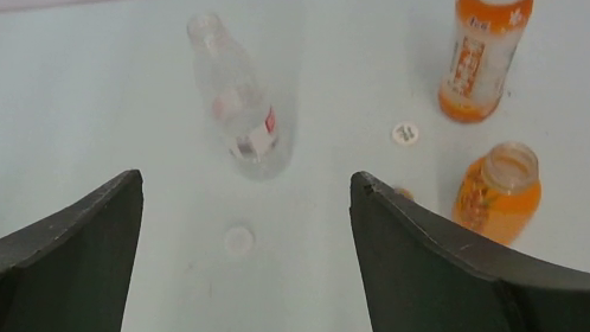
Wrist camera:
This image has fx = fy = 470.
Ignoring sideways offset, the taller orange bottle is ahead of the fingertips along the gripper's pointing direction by 24 cm.
